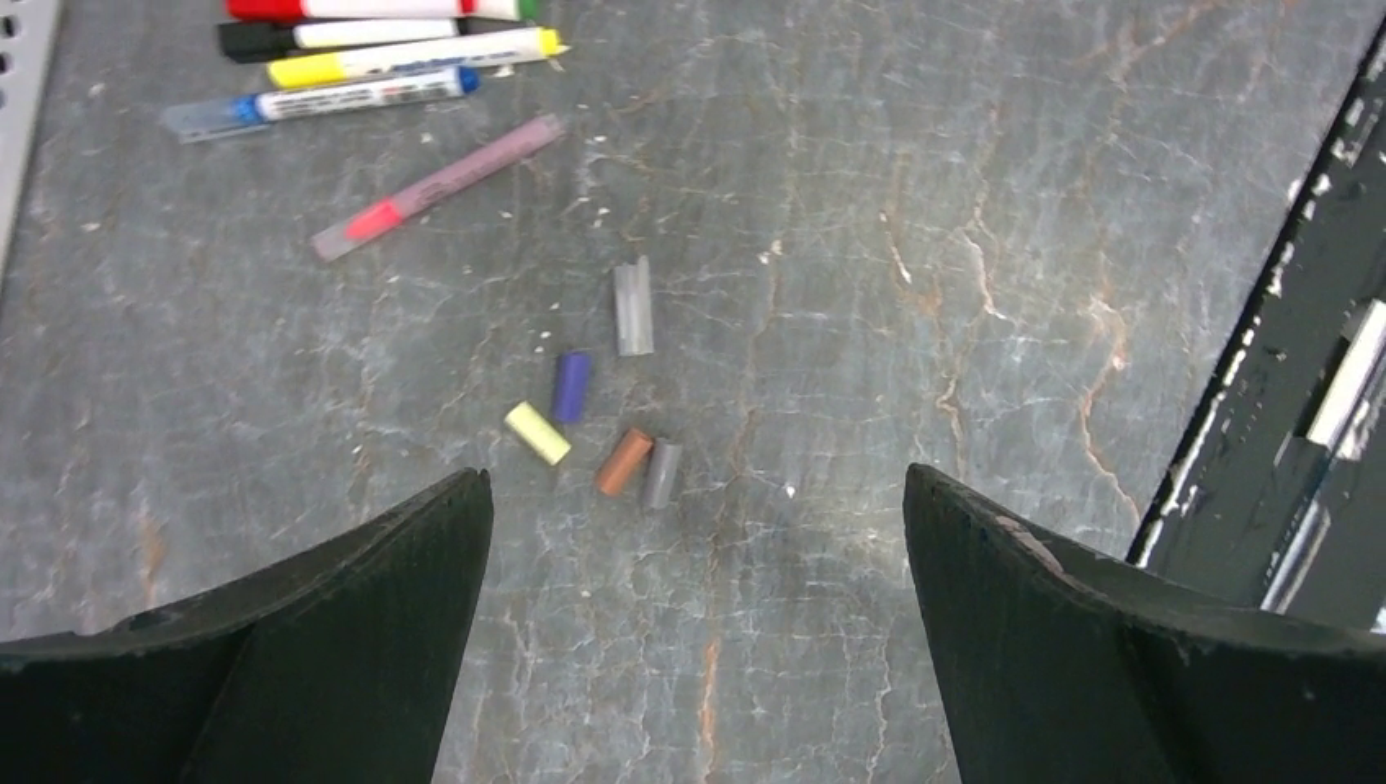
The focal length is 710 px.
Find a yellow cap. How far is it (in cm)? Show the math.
Pixel: (301, 72)
Opposite edges: (270, 75), (338, 67)
Size in the image = √((338 - 270)² + (75 - 67)²) = 68 px
True size ≈ 2.9 cm
Distance = focal length × true size / size in the image = 710 × 2.9 / 68 = 30.3 cm
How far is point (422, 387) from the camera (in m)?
0.32
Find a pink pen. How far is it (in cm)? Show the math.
Pixel: (536, 134)
Opposite edges: (317, 251), (561, 121)
Size in the image = √((561 - 317)² + (251 - 121)²) = 276 px
True size ≈ 12.1 cm
Distance = focal length × true size / size in the image = 710 × 12.1 / 276 = 31.1 cm
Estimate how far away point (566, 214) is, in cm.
31.3
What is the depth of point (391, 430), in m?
0.32
